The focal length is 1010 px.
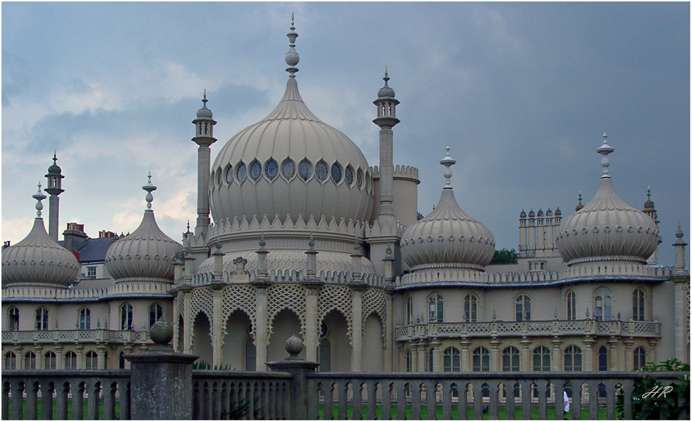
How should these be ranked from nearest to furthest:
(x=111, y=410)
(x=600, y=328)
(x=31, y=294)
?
(x=111, y=410), (x=600, y=328), (x=31, y=294)

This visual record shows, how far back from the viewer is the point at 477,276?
4262 centimetres

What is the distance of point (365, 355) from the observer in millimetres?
43562

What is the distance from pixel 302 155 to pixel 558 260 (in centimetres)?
1374

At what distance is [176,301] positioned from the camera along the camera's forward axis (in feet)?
151

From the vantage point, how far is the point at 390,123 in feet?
150

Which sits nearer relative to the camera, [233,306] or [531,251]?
[233,306]

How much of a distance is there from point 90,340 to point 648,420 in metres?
33.3

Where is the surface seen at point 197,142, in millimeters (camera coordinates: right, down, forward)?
(-7276, -3341, 49312)

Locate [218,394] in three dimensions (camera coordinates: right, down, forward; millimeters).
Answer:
(-2435, 3504, 19188)

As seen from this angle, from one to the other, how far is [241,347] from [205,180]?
9289 millimetres

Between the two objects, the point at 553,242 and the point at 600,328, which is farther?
the point at 553,242

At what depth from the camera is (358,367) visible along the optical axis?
4203cm

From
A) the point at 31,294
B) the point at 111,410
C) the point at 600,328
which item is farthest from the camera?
the point at 31,294

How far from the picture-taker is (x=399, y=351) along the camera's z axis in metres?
43.8

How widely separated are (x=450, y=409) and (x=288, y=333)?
22.8m

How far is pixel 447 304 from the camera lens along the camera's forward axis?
139ft

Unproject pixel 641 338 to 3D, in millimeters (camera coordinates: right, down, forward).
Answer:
(11615, 5013, 39500)

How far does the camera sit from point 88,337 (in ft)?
156

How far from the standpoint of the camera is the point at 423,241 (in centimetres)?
4281

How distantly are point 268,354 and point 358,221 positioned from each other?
751cm

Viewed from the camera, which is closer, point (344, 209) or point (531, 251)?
point (344, 209)

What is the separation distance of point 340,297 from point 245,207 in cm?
630
